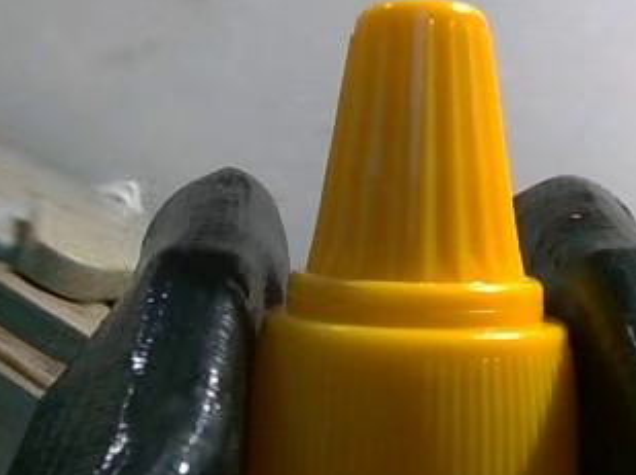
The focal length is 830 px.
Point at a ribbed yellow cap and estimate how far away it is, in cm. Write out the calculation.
Location: (412, 360)
Edge pixels: (264, 331), (565, 334)
Span in the image = √((565 - 264)² + (334 - 331)²) = 301 px
True span ≈ 2.5 cm
Distance = focal length × true span / span in the image = 830 × 2.5 / 301 = 6.9 cm
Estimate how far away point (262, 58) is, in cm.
80.6
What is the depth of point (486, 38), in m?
0.078
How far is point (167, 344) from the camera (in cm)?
6.5
